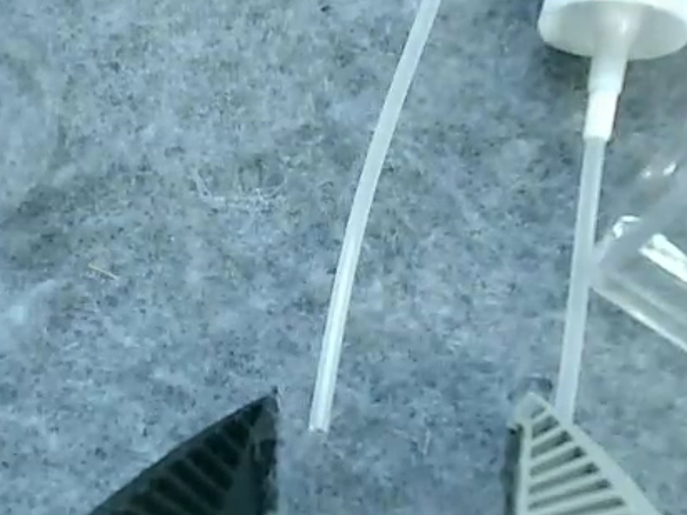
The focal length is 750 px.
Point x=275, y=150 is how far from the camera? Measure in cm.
16.6 centimetres
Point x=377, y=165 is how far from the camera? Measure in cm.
16.4 centimetres
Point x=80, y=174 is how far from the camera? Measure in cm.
16.6 centimetres
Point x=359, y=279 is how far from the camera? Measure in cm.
16.1 centimetres
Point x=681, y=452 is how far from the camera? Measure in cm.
15.4 centimetres
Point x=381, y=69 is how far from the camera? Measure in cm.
16.8 centimetres
